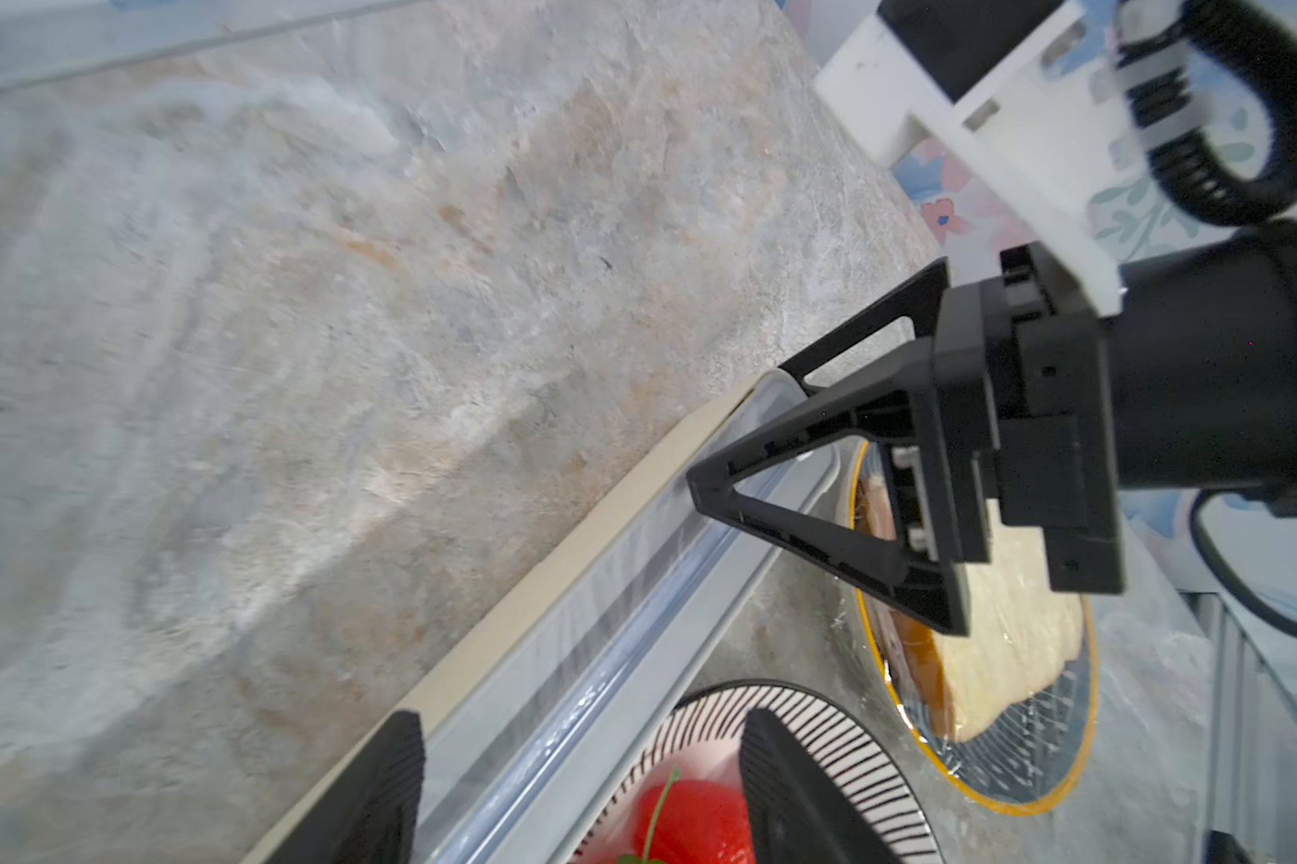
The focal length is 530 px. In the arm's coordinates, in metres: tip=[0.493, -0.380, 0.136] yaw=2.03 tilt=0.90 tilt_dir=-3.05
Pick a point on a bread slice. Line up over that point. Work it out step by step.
Bread slice: pixel (1018, 643)
Where the gripper would land: (502, 696)
Offset right in the image ≈ 0.280 m
Offset up in the image ≈ 0.009 m
Image right, in the arm's axes = (cos(yaw), sin(yaw)) = (cos(2.03), sin(2.03)) = (-0.443, 0.896)
Image up, in the arm's axes = (-sin(yaw), cos(yaw)) = (-0.896, -0.443)
Move = offset right × image right + offset up × image up = 0.280 × (-0.443, 0.896) + 0.009 × (-0.896, -0.443) = (-0.132, 0.247) m
New position = tip + move = (0.493, -0.380) + (-0.132, 0.247) = (0.361, -0.133) m
Distance to move = √((-0.132)² + 0.247²) = 0.280 m
Lined up to begin with (within 0.02 m)? 0.280 ≥ 0.02, so no
